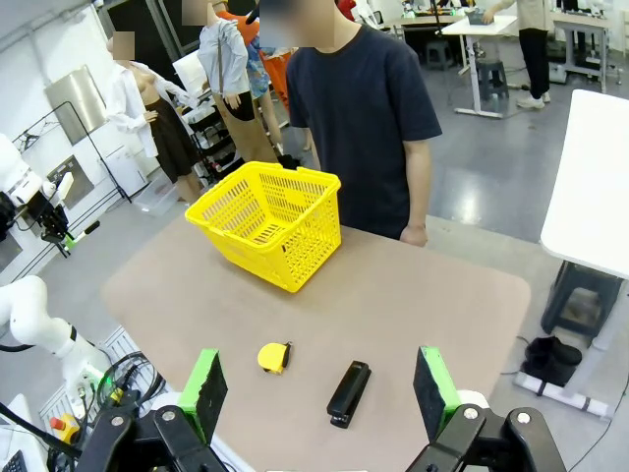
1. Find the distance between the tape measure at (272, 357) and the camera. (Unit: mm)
703 mm
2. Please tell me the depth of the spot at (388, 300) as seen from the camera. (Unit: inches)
29.5 in
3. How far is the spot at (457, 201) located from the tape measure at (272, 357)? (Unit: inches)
74.4 in
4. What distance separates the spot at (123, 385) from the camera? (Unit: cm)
100.3 cm
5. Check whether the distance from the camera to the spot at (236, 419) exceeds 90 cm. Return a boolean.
False
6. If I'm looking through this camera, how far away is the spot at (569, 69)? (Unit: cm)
272.2 cm
